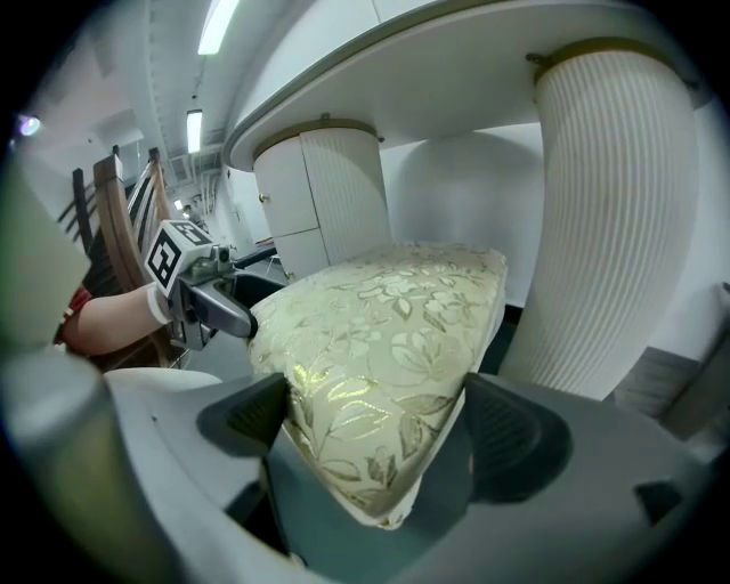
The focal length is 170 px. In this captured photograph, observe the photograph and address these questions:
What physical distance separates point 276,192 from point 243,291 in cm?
28.5

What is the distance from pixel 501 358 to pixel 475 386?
62.2 centimetres

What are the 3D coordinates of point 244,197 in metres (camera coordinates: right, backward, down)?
(-2.007, -2.111, -1.429)

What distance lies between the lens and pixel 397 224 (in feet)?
2.624

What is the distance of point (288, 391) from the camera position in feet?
0.329

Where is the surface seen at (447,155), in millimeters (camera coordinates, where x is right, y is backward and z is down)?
(274, -513, -498)

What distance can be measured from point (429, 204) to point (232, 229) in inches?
175.23

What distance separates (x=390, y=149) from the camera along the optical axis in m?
0.629

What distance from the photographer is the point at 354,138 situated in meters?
0.340

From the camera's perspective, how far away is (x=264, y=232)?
2063 millimetres

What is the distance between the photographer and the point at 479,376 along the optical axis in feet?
0.221

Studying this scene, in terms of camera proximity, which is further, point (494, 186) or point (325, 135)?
point (494, 186)

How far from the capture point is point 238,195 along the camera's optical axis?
7.449 ft

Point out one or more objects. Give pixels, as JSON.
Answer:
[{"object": "cushion", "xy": [388, 332]}]

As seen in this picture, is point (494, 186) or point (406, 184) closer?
point (494, 186)

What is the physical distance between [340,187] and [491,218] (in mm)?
533

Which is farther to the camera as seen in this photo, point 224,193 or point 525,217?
point 224,193

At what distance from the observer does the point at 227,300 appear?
5.59 inches
